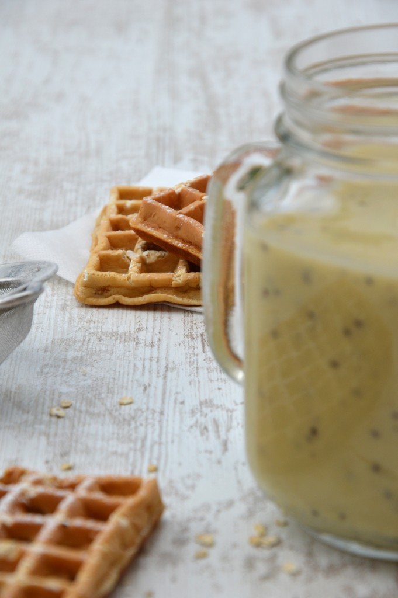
width of the golden brown waffle at (133, 261)? In cm, please. Just the number. 9.7
Where along the depth axis is the white paper napkin at (80, 232), counting from the camera? In cm, please. Just the number. 93.5
Give the 3D distance separating the golden brown waffle at (133, 261) and the white paper napkin at (80, 232). In cm, please. Just the number. 9.5
